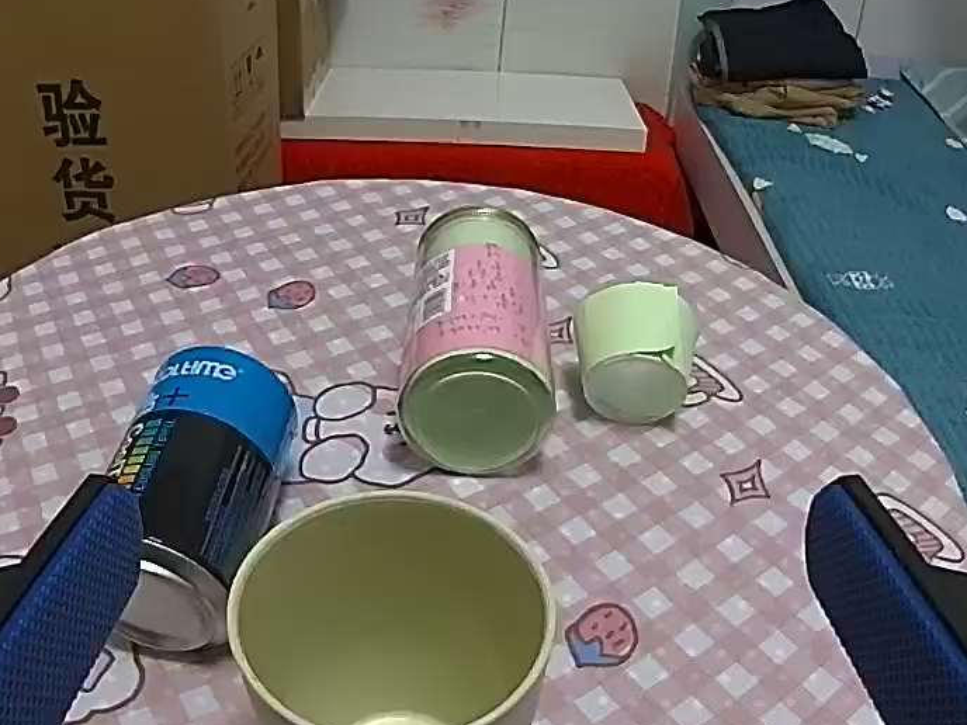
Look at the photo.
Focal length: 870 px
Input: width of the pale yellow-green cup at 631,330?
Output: about 5.4 cm
